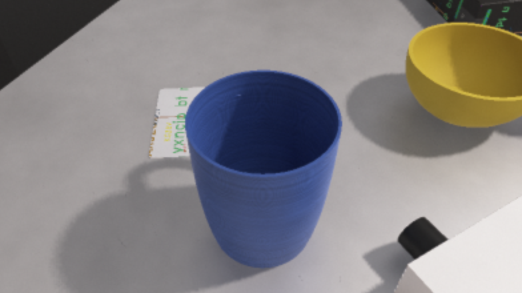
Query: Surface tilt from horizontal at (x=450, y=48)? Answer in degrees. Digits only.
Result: 70
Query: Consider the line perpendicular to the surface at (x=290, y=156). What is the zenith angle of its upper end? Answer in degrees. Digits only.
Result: 85
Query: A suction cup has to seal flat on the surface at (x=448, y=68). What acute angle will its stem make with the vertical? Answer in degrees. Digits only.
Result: 48
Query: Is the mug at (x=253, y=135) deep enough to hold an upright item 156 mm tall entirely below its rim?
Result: Nope
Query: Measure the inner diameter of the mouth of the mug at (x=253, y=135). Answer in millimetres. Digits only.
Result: 77
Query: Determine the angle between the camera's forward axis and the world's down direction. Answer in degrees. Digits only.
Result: 44
